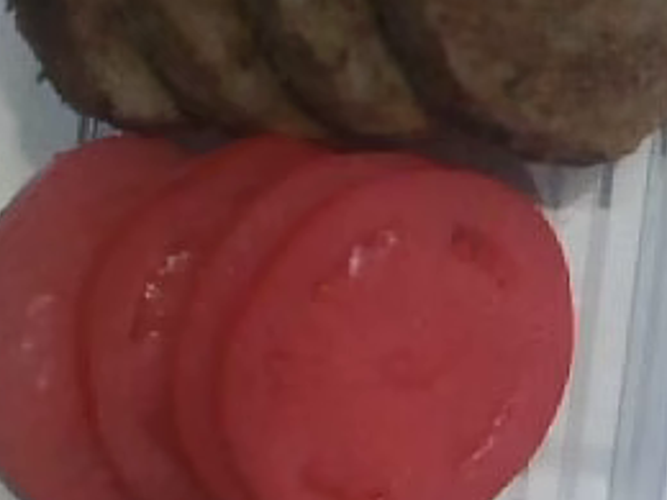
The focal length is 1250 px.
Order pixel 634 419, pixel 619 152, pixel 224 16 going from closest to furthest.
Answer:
pixel 224 16
pixel 619 152
pixel 634 419

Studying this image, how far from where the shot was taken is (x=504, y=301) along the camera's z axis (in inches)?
10.26

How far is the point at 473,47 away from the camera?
0.235m

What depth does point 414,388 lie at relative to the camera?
0.832ft

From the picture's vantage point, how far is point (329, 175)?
0.238 meters

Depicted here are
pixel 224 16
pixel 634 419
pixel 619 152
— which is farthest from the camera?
pixel 634 419

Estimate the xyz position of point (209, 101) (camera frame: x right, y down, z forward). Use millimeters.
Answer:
(-23, -28, 240)

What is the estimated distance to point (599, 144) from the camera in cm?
25.2

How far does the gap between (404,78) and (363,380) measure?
0.059 meters

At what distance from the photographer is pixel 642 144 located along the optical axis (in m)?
0.280

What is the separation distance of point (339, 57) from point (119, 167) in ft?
0.151

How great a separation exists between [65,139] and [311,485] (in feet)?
0.352

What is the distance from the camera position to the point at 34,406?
229mm

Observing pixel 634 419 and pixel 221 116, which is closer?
pixel 221 116

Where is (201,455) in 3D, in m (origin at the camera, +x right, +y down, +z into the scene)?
(-0.025, 0.039, 0.238)

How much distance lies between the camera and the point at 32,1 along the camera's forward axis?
8.99 inches

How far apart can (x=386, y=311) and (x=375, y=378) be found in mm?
14

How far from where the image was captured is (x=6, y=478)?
0.230 m

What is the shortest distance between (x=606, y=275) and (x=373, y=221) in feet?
0.224

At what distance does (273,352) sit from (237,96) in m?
0.049

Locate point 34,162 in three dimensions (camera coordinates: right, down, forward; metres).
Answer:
(-0.070, -0.020, 0.299)

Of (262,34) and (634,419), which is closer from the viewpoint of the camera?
(262,34)
